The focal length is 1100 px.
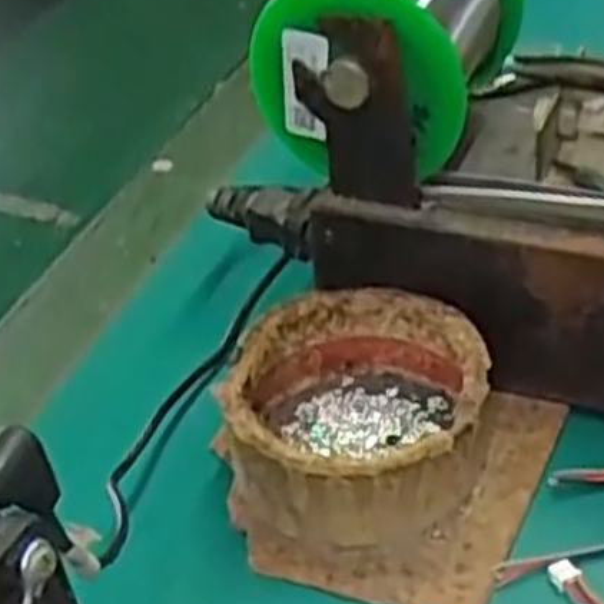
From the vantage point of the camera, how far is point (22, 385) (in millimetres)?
425

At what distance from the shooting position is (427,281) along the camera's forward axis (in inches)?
14.52

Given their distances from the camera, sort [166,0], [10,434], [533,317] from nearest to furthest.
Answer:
[10,434]
[533,317]
[166,0]

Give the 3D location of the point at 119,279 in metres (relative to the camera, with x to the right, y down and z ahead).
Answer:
(-0.074, -0.008, 0.460)

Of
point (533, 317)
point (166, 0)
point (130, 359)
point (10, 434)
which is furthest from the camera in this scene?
point (166, 0)

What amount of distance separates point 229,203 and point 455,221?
9.7 cm

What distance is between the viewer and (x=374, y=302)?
37.2 centimetres

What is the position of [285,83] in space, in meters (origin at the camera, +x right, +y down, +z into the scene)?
(-0.005, -0.068, 0.356)

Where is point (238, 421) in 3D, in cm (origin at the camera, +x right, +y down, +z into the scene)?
(-1.9, 3.6, 33.0)

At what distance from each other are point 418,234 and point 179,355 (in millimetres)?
122

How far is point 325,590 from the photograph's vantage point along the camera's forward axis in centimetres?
32.8

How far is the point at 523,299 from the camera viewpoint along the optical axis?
35.6 centimetres

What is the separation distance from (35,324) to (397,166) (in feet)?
0.523

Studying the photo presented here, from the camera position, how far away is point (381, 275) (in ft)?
1.239

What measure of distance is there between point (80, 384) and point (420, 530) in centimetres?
15.9

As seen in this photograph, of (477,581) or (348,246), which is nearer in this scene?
(477,581)

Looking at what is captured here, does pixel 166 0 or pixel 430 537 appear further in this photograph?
pixel 166 0

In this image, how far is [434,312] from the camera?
0.364 metres

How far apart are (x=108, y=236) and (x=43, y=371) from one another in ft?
0.253

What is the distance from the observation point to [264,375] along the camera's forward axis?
14.73 inches

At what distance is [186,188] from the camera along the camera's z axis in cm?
51.3

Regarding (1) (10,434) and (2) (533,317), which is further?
(2) (533,317)

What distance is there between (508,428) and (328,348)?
70 mm
